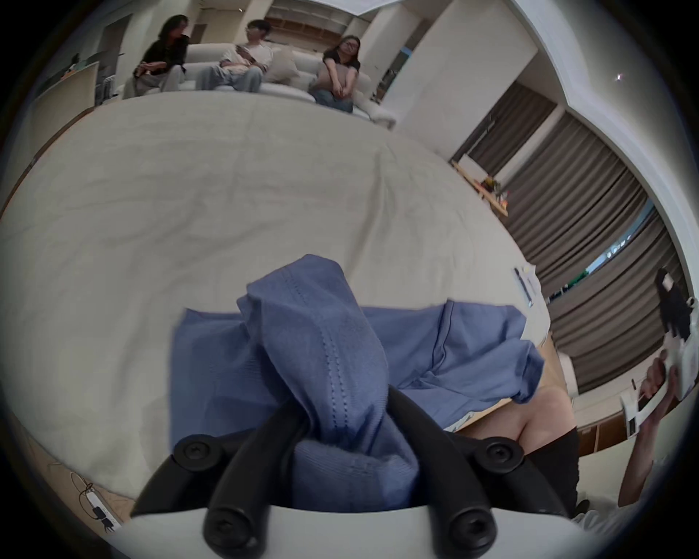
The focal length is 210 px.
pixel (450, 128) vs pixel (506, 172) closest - Pixel (450, 128).
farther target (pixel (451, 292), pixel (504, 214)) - Pixel (504, 214).
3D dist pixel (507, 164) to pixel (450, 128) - 1.56 m.
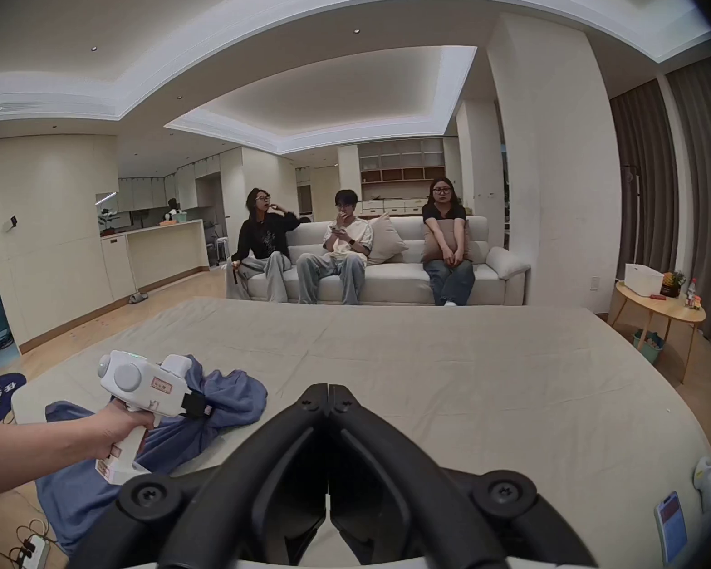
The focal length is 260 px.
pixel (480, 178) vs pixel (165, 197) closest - Pixel (480, 178).
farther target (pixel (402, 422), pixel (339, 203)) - Pixel (339, 203).
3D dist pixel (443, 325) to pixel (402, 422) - 0.46 m.
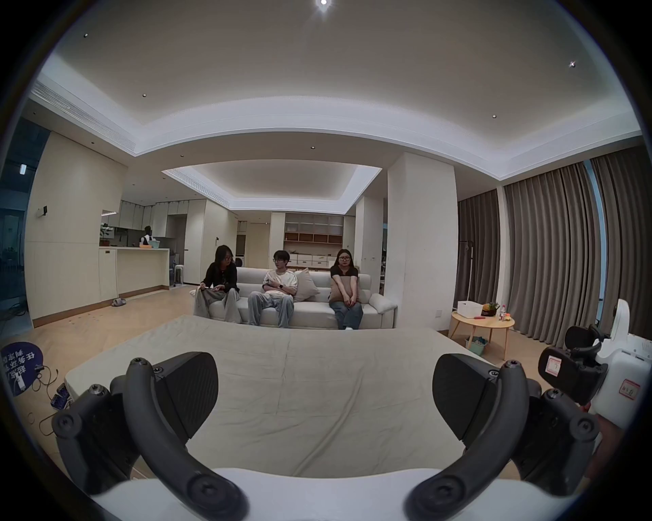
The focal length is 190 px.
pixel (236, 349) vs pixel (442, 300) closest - Pixel (236, 349).
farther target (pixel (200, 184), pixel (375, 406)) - Pixel (200, 184).
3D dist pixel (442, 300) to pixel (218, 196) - 5.78 m.
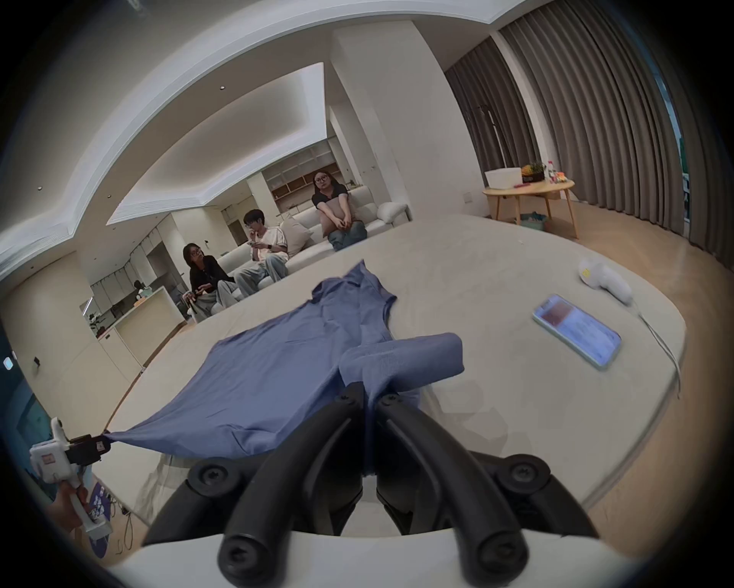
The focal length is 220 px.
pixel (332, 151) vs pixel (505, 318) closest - Pixel (505, 318).
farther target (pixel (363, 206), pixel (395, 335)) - Pixel (363, 206).
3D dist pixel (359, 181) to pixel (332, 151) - 2.01 m.
